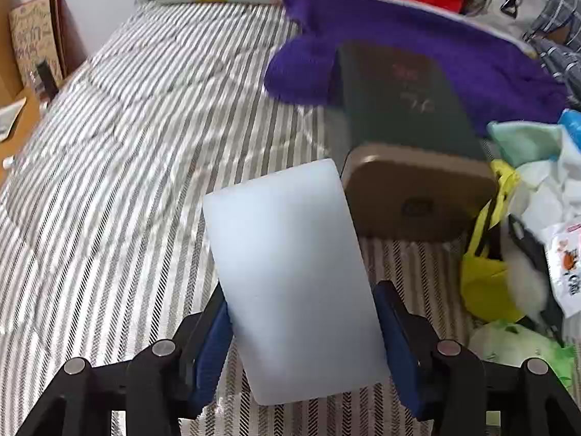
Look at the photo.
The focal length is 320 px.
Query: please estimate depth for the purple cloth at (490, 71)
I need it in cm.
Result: Approximately 33.5 cm.
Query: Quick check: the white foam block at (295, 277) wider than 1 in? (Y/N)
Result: Y.
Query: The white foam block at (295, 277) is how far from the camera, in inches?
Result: Approximately 3.7 in.
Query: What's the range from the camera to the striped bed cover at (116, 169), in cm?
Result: Approximately 18.7 cm.
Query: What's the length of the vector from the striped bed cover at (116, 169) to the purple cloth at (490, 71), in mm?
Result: Approximately 428 mm.
